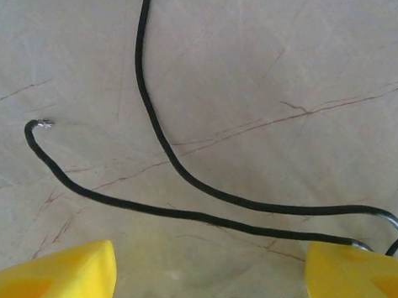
> From the camera, how far is the surface at (x=307, y=46), in cm? Number only.
8.3
> What's the depth of the table located at (x=322, y=31) in this frame, in cm? Number only.
8.2
> How far off is the surface at (x=187, y=105) from whoever took this picture, in cm? Number only.
8.8
> Compute the norm of the vector from the surface at (x=341, y=183) to the table located at (x=322, y=31). [cm] Number only.
4.1
> Tell me the distance from the camera to the surface at (x=69, y=49). [cm] Number only.
8.8
> Determine whether the surface at (x=221, y=70) is located at a distance greater than 6 cm from the camera. Yes or no?
yes
> How far is the surface at (x=307, y=46) to the surface at (x=69, y=49), in cm? Number only.
6.3
> how far away is the surface at (x=108, y=231) from the camera in this shot
[cm] Number only.
9.7
